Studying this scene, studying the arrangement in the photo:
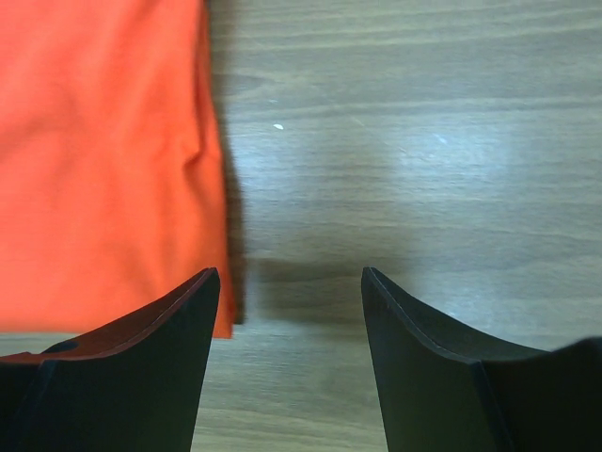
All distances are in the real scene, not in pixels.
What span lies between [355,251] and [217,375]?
9.2 cm

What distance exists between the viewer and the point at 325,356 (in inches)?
6.83

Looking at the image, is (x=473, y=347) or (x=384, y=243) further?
(x=384, y=243)

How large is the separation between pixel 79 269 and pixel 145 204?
0.05 meters

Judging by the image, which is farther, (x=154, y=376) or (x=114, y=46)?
(x=114, y=46)

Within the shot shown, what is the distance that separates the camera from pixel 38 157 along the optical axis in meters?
0.17

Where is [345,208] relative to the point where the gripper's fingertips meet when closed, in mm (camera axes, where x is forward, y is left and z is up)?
(14, -25, 28)

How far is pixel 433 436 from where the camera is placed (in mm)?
71

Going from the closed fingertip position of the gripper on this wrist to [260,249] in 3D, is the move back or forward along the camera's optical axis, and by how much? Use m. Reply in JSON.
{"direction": "forward", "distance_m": 0.023}

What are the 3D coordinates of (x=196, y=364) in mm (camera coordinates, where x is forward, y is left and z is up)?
(117, 34, -44)

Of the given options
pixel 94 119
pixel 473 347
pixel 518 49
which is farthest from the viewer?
pixel 94 119

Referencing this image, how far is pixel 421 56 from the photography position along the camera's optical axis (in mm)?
151

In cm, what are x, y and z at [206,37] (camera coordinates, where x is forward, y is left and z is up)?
(16.0, 4.3, 8.3)

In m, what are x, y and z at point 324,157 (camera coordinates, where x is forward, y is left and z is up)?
(0.162, -0.009, 0.031)

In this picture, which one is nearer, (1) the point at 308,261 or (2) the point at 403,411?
(2) the point at 403,411

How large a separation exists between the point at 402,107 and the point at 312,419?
0.492ft

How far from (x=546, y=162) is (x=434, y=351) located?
0.12m

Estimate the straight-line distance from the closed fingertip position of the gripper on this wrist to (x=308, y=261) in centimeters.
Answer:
2.2

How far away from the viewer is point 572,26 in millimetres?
142

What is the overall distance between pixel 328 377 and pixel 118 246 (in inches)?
4.67

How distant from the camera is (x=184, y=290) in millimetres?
118

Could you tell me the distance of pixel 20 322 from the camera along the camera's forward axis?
191mm

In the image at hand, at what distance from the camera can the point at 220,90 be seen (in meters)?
0.17

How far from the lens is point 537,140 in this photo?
0.487 ft

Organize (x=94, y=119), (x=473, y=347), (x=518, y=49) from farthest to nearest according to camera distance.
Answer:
(x=94, y=119) → (x=518, y=49) → (x=473, y=347)

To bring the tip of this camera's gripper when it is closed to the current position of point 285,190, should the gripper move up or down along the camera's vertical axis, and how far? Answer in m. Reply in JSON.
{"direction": "up", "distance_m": 0.036}

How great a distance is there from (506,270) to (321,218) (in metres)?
0.08
